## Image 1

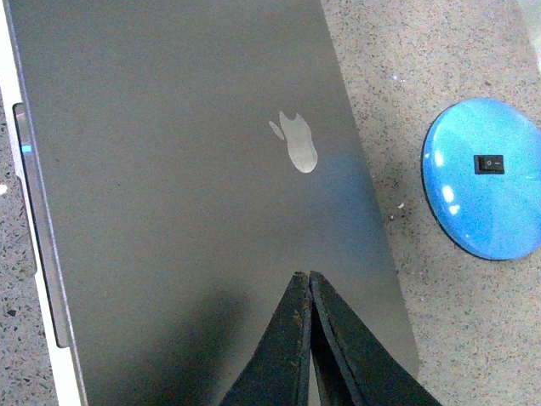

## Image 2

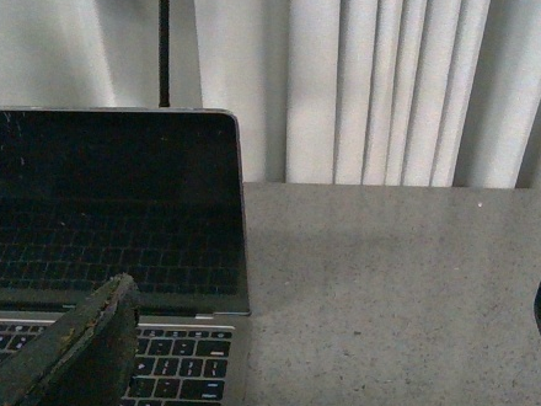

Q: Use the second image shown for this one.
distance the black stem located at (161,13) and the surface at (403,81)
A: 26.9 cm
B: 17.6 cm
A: A
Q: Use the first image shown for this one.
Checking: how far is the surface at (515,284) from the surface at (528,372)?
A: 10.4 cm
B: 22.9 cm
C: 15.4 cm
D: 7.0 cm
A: D
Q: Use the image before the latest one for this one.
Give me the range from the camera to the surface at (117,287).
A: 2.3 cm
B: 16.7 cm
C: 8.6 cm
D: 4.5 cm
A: C
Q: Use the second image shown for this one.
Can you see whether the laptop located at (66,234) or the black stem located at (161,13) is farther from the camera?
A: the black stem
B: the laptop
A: A
